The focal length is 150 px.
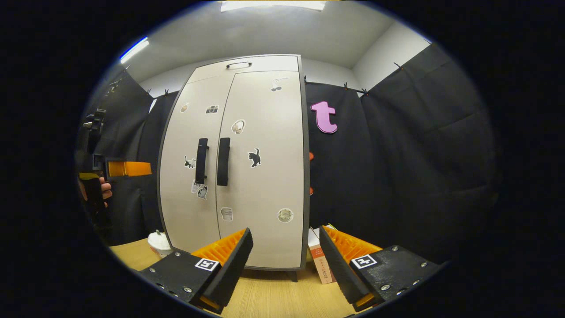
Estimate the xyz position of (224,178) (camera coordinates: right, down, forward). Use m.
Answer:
(-0.157, 0.049, 0.356)

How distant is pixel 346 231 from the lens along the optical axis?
0.784 metres

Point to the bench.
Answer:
[274, 296]

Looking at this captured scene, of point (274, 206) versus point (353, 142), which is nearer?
point (274, 206)

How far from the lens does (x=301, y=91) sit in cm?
43.7

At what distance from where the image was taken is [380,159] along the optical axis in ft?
2.620

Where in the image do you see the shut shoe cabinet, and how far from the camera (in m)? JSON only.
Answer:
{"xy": [247, 176], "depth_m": 0.389}

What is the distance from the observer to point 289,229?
14.97 inches

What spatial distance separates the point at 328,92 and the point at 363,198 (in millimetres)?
962

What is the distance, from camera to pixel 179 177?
0.381 meters

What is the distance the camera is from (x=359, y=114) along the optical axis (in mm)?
930

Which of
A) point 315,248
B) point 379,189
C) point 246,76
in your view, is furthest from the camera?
point 379,189

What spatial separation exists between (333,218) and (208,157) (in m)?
0.826

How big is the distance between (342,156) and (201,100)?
0.874m

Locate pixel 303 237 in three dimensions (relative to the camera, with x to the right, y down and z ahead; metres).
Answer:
(0.063, 0.266, 0.382)

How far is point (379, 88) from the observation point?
75.7 cm

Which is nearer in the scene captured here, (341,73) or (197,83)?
(197,83)

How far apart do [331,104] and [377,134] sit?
16.96 inches

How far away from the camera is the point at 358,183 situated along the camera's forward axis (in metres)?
0.839
